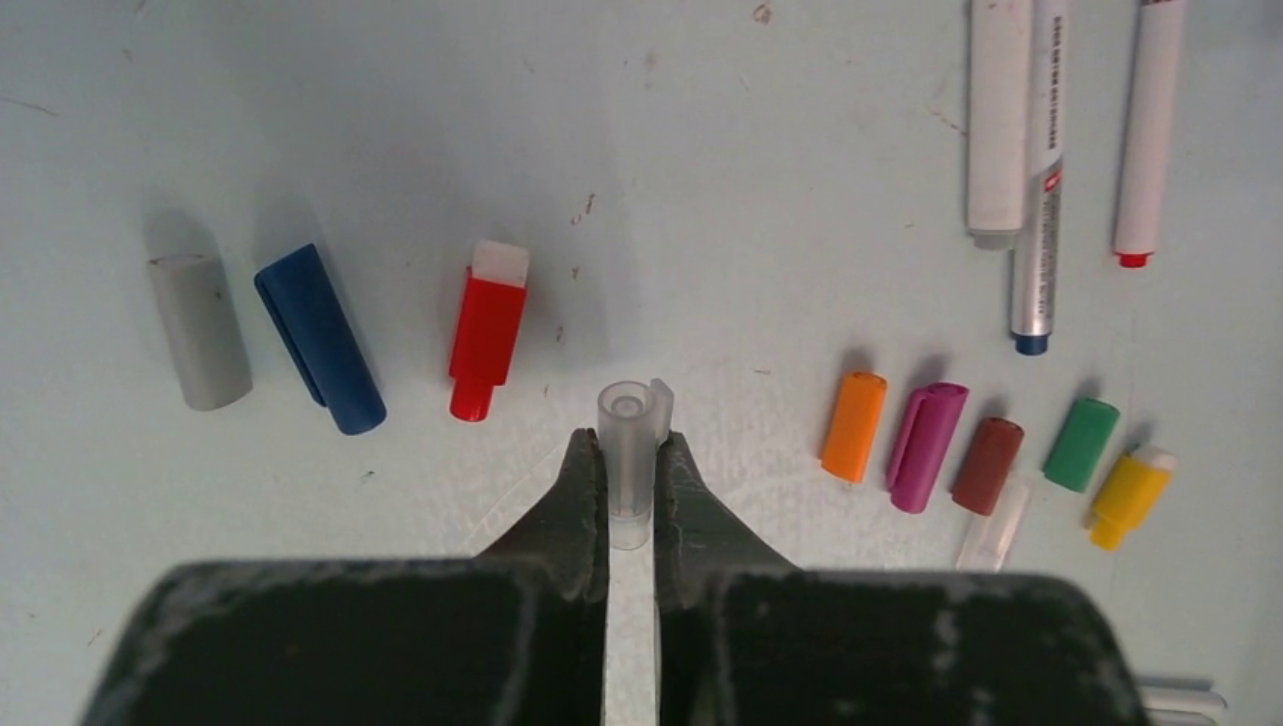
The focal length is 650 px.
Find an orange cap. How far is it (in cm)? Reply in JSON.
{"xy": [852, 427], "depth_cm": 18.5}
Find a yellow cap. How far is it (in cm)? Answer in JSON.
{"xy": [1143, 472], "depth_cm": 22.7}
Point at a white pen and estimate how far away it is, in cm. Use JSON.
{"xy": [996, 117], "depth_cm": 16.0}
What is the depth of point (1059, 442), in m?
0.22
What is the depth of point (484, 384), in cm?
14.7
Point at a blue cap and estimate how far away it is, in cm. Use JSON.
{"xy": [1031, 344], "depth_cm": 19.1}
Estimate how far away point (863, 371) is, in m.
0.19
